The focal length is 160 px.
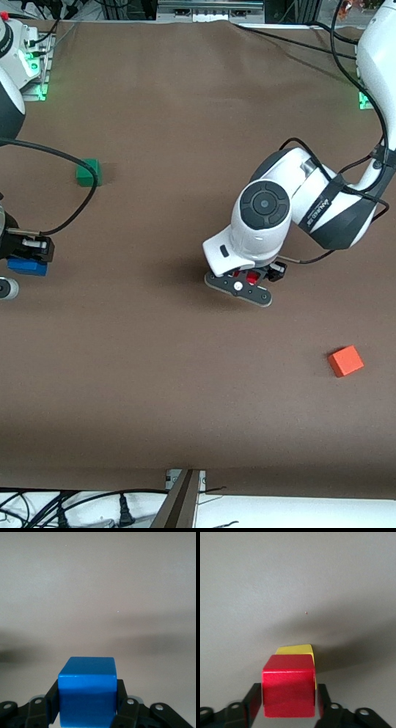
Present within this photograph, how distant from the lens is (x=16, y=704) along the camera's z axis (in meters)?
0.11

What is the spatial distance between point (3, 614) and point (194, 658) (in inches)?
21.77

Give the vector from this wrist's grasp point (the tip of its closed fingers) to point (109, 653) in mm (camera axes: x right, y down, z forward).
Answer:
(41, 7, 288)

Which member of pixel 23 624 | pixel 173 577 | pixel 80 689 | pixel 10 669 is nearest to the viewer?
pixel 80 689

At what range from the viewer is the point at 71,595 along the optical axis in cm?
42.2

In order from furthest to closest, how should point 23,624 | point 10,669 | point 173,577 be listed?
point 10,669 > point 23,624 > point 173,577

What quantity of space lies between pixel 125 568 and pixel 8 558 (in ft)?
0.99

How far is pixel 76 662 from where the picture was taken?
0.16 metres

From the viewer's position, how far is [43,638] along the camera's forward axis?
451mm

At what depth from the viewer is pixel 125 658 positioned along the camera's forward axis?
1.486 feet

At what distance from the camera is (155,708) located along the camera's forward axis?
104 mm

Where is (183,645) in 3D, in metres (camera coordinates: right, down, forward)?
(0.242, 0.045, 0.438)

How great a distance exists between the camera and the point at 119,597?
41.7cm

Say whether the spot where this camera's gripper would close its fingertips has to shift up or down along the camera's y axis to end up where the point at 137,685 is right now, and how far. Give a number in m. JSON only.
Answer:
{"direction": "down", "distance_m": 0.106}

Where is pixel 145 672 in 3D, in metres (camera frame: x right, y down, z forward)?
(0.140, 0.125, 0.460)

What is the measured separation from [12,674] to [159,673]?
17.31 inches

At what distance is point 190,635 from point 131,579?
225 mm

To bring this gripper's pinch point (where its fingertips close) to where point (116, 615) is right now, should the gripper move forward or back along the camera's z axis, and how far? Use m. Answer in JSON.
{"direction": "forward", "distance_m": 0.265}

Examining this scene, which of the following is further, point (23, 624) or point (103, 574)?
point (23, 624)

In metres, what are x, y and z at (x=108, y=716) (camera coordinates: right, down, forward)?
(0.009, 0.073, 0.133)

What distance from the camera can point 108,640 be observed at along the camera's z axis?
44.4cm

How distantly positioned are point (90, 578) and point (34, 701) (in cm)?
35.1

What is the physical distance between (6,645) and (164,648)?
455 millimetres

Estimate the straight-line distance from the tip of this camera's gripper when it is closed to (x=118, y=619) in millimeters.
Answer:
288

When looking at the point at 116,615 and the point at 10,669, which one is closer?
the point at 116,615

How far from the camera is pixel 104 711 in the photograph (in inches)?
5.22
